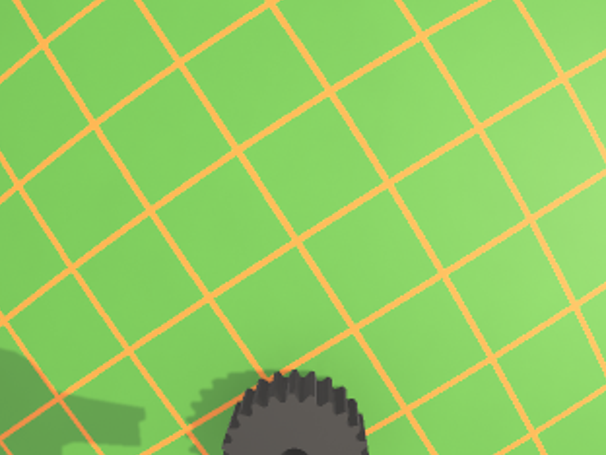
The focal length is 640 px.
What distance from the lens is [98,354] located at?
206mm

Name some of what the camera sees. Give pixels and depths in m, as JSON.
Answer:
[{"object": "gear", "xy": [296, 426], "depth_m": 0.184}]

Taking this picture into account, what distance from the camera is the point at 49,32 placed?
19.4 centimetres

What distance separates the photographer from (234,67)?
19.4 centimetres

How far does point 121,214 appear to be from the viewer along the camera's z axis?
20.1 centimetres
